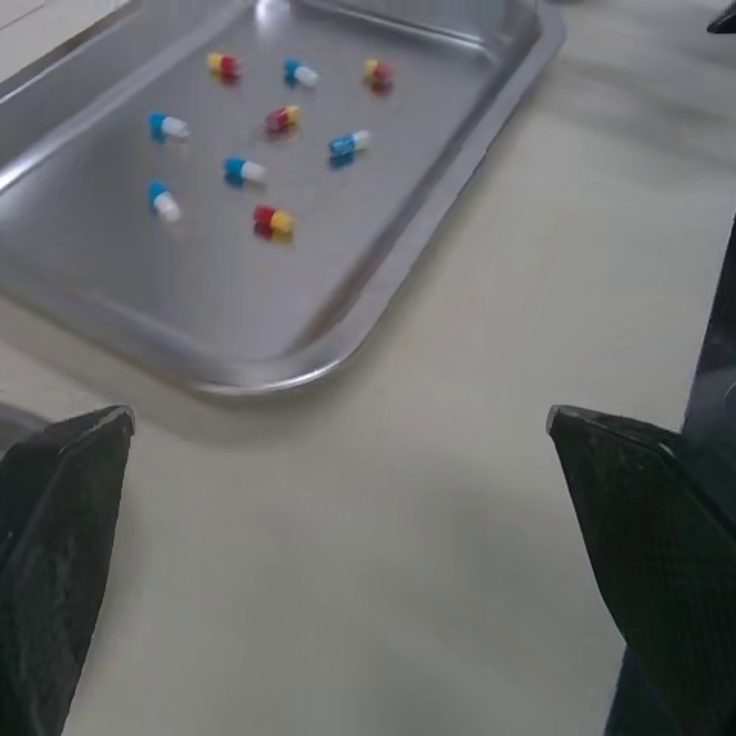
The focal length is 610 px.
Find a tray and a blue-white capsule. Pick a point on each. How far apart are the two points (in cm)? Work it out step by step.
Tray: at (22, 190), depth ≈ 26.6 cm
Blue-white capsule: at (244, 169), depth ≈ 26.8 cm
Difference across the image ≈ 10.0 cm
Depth difference = 26.8 − 26.6 = 0.2 cm
Distance = √(difference across the image² + depth difference²) = √(10.0² + 0.2²) = 10.0 cm
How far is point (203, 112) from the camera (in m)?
0.30
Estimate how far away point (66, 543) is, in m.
0.07
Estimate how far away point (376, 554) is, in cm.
17.4
